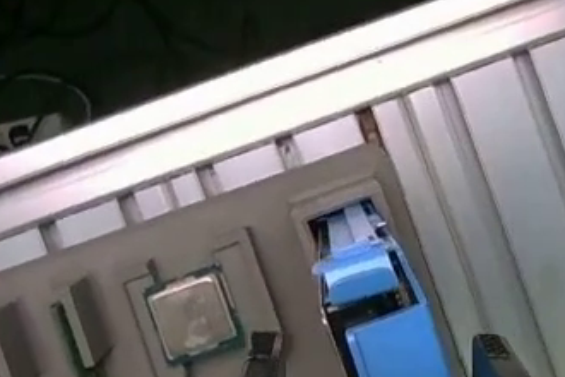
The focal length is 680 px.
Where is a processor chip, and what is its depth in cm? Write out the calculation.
Location: (190, 309)
Endpoints: (157, 329), (229, 304)
Size in the image = √((229 - 157)² + (329 - 304)²) = 76 px
Physical size ≈ 3.4 cm
Distance = focal length × physical size / size in the image = 680 × 3.4 / 76 = 30.4 cm
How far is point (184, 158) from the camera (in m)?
0.322
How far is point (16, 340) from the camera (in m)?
0.301
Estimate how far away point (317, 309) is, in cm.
31.3
